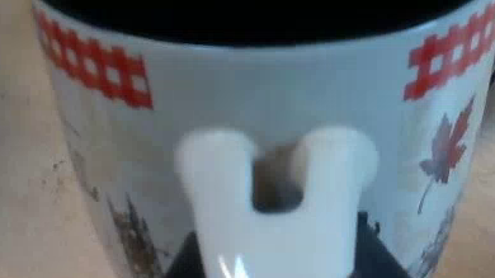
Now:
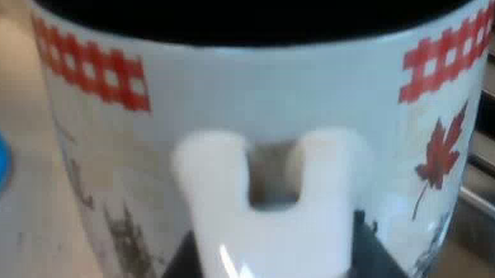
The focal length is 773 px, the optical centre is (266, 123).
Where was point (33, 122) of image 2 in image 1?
out of view
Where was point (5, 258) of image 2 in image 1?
out of view
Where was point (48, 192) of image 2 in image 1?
out of view
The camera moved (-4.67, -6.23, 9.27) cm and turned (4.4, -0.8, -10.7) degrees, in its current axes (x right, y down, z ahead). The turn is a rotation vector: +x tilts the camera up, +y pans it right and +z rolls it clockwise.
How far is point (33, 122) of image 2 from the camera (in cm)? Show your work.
Same point in image 1: out of view, so can't triangulate
Estimated depth ≈ 39.0 cm
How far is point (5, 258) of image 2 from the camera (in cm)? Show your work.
Same point in image 1: out of view, so can't triangulate
Estimated depth ≈ 33.1 cm
